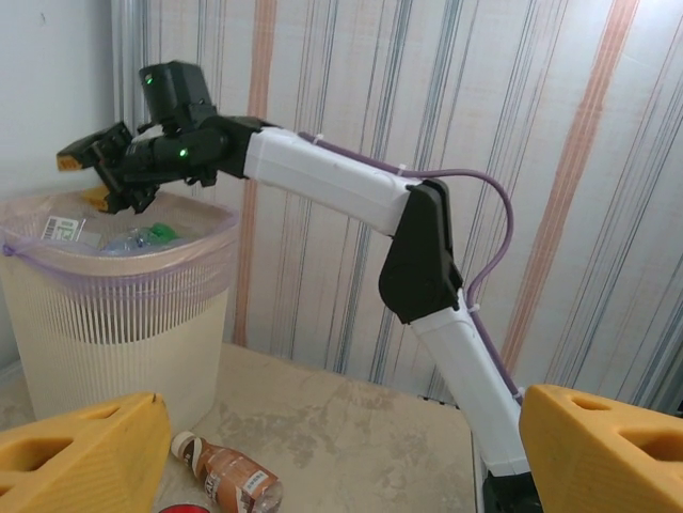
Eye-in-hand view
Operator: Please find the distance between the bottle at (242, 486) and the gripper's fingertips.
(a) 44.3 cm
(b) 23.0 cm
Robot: (a) 44.3 cm
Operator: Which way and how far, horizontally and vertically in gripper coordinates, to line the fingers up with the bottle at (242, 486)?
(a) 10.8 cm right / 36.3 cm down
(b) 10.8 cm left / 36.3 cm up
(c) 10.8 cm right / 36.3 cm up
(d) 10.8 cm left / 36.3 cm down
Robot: (d) 10.8 cm left / 36.3 cm down
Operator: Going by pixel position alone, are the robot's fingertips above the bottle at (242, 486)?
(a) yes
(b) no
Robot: (a) yes
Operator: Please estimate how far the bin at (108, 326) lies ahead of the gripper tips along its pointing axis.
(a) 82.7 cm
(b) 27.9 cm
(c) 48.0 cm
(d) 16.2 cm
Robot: (b) 27.9 cm
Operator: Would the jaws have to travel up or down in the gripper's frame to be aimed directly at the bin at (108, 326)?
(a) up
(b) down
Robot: (b) down
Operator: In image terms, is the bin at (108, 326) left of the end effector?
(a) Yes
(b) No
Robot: (a) Yes
